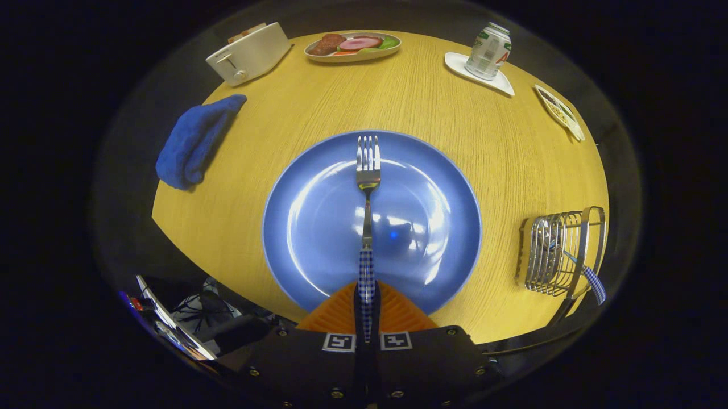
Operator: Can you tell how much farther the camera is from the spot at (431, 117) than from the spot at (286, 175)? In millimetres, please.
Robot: 37mm
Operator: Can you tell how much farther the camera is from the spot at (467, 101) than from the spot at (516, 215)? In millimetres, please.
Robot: 27mm
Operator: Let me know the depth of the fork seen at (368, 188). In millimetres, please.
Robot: 166mm
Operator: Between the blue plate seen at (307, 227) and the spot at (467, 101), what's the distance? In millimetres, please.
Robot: 287mm
